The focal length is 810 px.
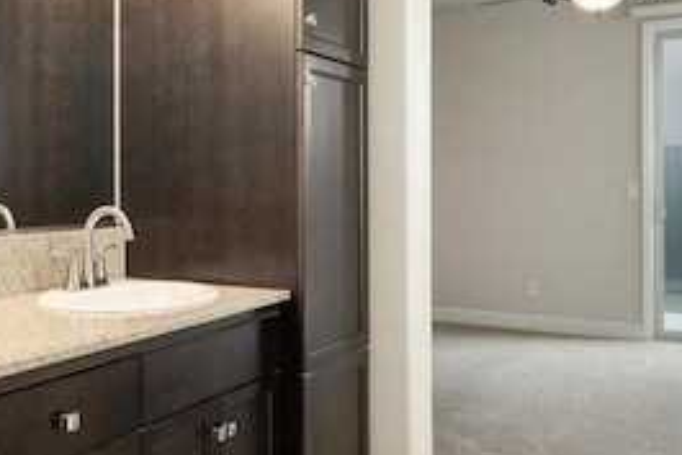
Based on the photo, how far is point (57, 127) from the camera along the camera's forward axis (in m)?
2.33

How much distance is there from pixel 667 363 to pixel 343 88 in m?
4.23

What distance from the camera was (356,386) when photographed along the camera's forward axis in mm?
2602

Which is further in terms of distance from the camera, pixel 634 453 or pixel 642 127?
pixel 642 127

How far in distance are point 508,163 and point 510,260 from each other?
80 cm

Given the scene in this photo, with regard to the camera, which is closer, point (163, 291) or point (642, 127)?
point (163, 291)

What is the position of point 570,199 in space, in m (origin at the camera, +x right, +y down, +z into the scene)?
(1.76, -0.25, 6.81)

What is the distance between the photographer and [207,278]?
237 cm

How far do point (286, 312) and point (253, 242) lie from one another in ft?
0.70

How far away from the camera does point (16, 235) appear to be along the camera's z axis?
2.14 metres

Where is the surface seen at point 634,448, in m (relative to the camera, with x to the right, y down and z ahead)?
(1.30, 0.99, 4.07)

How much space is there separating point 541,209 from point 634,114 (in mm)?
1005

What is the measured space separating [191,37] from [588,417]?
3162 millimetres

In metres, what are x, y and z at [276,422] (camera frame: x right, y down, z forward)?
(-0.19, 0.53, 2.27)

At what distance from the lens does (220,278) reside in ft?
7.72

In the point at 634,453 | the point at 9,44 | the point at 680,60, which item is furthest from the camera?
the point at 680,60

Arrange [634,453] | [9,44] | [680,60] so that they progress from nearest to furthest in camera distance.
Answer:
1. [9,44]
2. [634,453]
3. [680,60]

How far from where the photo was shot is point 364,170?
2619 mm

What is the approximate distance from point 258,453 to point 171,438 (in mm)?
426

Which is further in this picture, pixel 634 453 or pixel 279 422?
pixel 634 453

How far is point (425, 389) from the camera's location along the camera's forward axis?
9.10ft

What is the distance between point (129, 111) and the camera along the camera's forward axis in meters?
2.44

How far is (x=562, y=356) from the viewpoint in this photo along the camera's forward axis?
6034 millimetres
